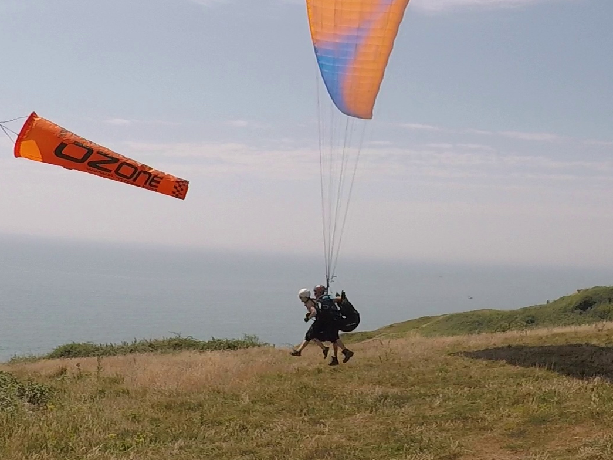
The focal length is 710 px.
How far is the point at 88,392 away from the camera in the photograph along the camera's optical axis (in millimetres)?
17609

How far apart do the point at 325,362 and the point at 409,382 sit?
4299 millimetres

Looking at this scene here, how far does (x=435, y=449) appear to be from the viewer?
11.1 metres

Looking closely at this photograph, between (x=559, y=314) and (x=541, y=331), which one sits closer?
(x=541, y=331)

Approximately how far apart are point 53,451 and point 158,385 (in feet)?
17.0

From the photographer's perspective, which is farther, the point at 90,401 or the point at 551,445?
the point at 90,401

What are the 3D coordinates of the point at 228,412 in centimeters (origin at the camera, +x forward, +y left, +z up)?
(1487, 135, -350)

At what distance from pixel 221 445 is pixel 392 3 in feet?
36.3

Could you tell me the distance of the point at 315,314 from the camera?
18.9 meters

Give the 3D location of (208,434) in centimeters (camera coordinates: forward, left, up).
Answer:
(1321, 152, -346)

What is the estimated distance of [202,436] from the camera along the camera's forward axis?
13096mm

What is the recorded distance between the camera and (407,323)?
65.9 meters

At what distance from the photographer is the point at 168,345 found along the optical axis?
36.5 meters

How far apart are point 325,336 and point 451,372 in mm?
3547

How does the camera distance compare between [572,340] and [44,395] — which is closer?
[44,395]

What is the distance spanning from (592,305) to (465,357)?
38.3m

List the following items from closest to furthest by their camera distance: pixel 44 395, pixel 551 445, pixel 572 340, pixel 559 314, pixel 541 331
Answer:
pixel 551 445 < pixel 44 395 < pixel 572 340 < pixel 541 331 < pixel 559 314

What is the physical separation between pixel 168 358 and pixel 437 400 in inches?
498

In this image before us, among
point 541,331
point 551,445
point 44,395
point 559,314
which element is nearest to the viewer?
point 551,445

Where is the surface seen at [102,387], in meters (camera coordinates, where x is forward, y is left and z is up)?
(18.35, 4.50, -3.57)

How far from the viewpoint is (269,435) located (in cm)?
1280

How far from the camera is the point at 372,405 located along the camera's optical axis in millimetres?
14431

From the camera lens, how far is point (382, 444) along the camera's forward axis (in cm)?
1168
